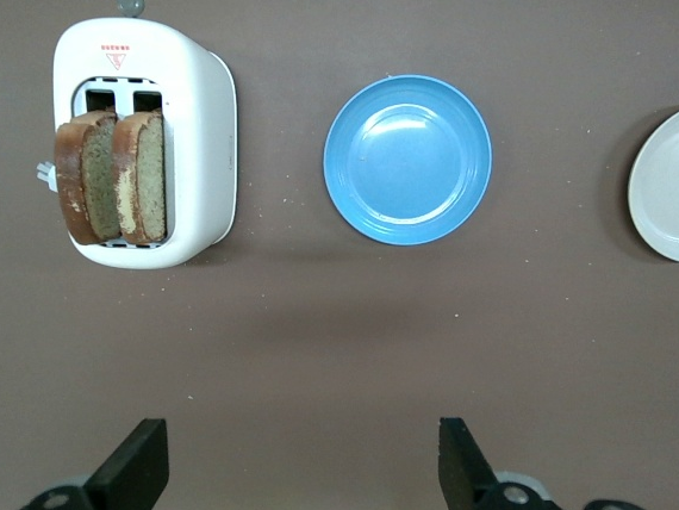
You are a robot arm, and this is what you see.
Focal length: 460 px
Prompt: Camera-to-point at 113,485 range (centimeters)?
Response: 11.4 centimetres.

Prompt: Depth estimate for the point at 518,243, please. In centimeters, please.
Response: 59.2 centimetres.

Prompt: Compared with the point at 304,47, is the point at 66,414 farther from the camera? (yes/no)
Response: Yes.

Prompt: What depth would a depth sensor at the camera report for the point at 678,136 (centimeters)?
Response: 55.3 centimetres.

